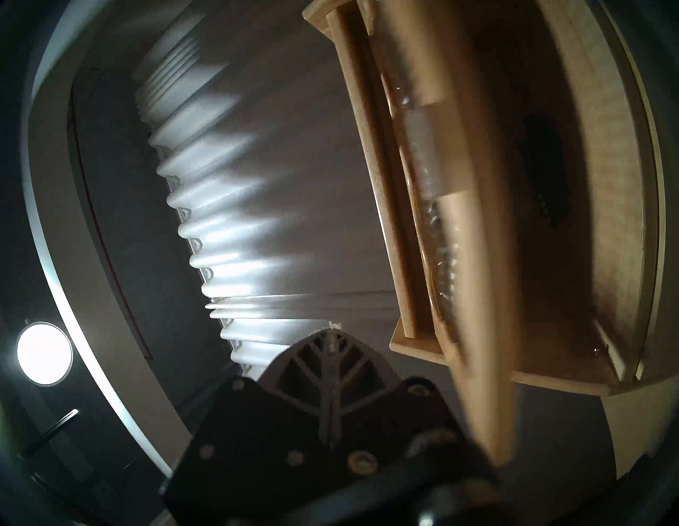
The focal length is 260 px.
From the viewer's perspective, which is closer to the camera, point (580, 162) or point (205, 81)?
point (580, 162)

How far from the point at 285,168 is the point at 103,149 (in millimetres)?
2434

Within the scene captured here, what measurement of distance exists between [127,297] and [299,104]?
300.5cm

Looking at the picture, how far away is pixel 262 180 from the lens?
1360 mm

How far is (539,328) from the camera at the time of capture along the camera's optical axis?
257mm

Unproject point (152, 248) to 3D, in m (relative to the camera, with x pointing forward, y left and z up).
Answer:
(2.771, 2.112, 0.152)

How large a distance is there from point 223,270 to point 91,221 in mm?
1992

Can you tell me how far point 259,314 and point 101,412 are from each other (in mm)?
2412

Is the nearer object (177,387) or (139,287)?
(139,287)

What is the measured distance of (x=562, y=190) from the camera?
250 millimetres

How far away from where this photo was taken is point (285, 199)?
133.0 centimetres

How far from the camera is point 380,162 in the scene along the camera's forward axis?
25.6 cm

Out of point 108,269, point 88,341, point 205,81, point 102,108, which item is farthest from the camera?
point 108,269

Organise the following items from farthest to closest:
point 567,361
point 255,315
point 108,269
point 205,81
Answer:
point 108,269, point 255,315, point 205,81, point 567,361

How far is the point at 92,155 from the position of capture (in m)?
2.14

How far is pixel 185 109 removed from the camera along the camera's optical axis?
1393 millimetres

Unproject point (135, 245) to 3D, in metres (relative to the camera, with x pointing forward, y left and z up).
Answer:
(2.651, 2.259, 0.184)

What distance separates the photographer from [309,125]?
1.12 metres

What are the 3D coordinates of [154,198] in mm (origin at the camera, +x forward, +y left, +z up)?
(2669, 2028, 703)

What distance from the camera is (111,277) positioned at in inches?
101.89

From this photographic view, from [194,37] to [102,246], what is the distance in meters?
2.42

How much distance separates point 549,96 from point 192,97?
175.4 centimetres
